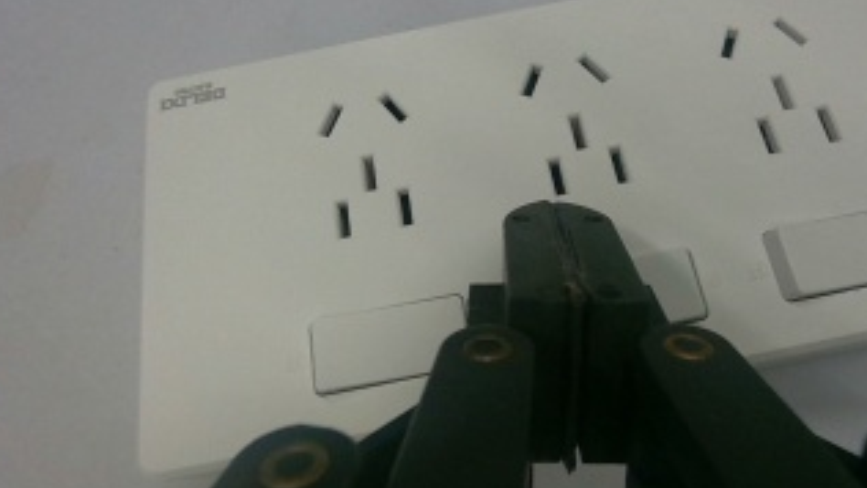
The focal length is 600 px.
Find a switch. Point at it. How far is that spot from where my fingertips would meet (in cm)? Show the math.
Where the fingertips would meet: pixel (548, 253), depth: about 11.2 cm
Switch: pixel (860, 250), depth: about 11.1 cm
Ahead = object depth - fingertip depth = 11.1 - 11.2 = -0.1 cm
Right of the fingertips: about 5.8 cm
Down from the fingertips: about 0.0 cm
Total distance = sqrt(ahead^2 + right^2 + down^2) = sqrt((-0.1)^2 + 5.8^2 + 0.0^2) = 5.8 cm
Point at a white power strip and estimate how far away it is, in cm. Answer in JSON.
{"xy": [769, 108], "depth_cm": 12.3}
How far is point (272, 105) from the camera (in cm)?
13.1
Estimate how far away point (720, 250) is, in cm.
11.4
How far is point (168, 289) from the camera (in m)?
0.118
